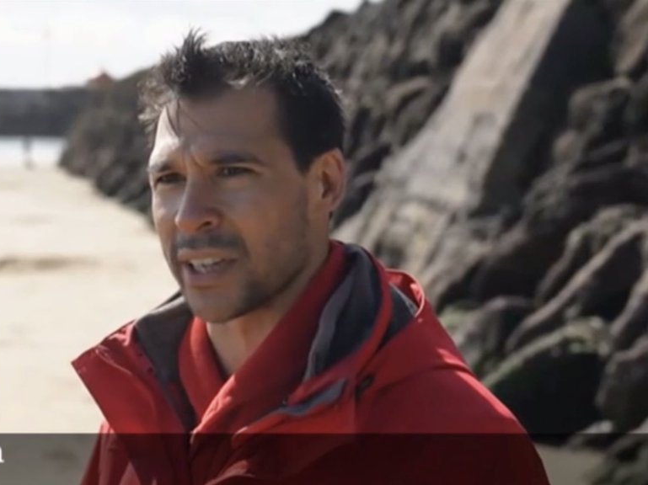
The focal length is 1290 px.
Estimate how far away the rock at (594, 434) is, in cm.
710.9
